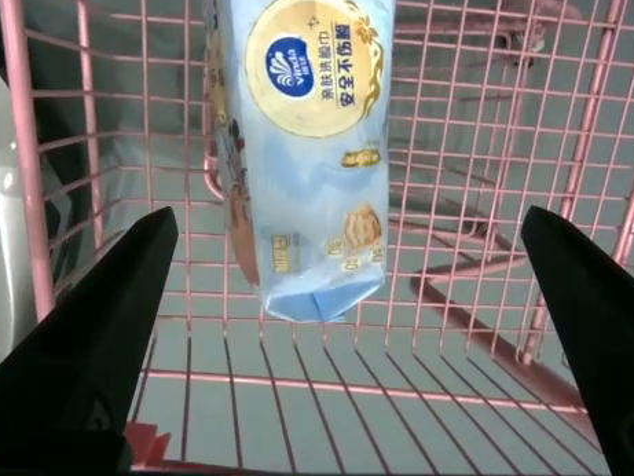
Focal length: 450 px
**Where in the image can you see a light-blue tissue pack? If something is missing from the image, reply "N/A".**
(307,131)

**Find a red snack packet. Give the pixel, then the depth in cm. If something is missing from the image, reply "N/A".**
N/A

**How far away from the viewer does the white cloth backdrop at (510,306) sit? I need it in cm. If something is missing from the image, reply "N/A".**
N/A

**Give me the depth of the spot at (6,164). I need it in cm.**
65.4cm

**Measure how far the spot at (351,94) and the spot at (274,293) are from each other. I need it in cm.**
9.7cm

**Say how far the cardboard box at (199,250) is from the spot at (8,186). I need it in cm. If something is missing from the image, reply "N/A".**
N/A

